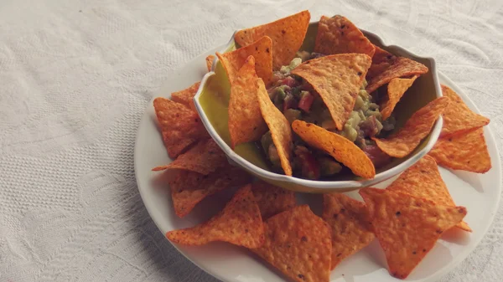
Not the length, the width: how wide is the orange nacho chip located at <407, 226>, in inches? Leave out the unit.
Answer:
1.8
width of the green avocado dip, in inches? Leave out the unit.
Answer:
3.3
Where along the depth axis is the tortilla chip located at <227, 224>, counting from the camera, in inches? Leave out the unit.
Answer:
15.2
